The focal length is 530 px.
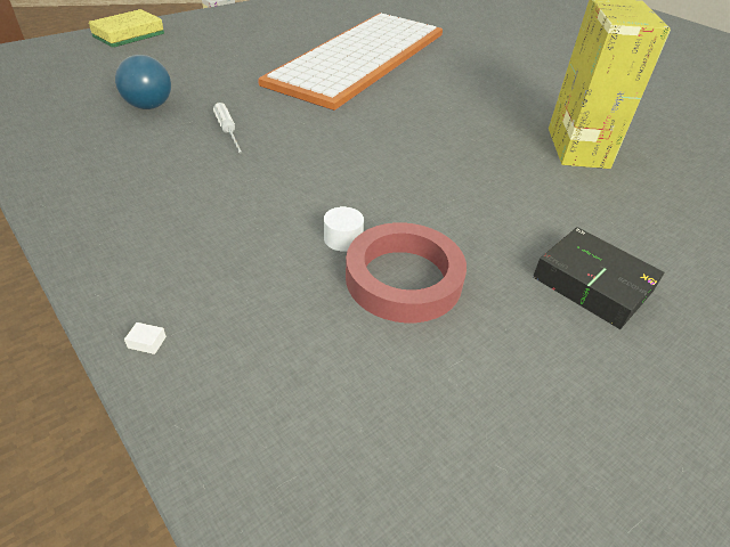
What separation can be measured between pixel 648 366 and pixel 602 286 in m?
0.075

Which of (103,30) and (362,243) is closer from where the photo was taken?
(362,243)

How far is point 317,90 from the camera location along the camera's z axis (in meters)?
0.734

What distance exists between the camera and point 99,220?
1.750ft

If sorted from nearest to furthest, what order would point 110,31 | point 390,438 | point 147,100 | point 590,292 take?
point 390,438, point 590,292, point 147,100, point 110,31

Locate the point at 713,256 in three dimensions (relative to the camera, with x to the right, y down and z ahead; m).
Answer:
(0.355, -0.017, 0.542)

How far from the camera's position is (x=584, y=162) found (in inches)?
25.65

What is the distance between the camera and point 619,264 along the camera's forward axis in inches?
19.10

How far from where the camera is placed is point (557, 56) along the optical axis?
91.7cm

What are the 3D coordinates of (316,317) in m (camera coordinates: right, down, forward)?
(-0.041, 0.038, 0.455)

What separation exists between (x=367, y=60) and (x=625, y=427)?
642 mm

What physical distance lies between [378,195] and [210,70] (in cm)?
39.5

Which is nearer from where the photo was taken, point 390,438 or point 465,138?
point 390,438

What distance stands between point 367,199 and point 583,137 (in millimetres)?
271

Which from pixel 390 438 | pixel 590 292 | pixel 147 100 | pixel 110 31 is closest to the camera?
pixel 390 438

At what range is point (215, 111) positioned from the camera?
68.7 centimetres

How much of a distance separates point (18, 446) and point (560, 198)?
53.23 inches

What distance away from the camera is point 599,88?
0.588 m

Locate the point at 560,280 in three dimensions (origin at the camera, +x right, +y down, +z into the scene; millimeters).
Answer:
(177, 7, 483)

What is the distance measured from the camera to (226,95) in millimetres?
747

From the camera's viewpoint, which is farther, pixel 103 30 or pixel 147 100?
pixel 103 30

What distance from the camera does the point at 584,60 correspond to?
23.95 inches

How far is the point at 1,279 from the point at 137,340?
159.5cm
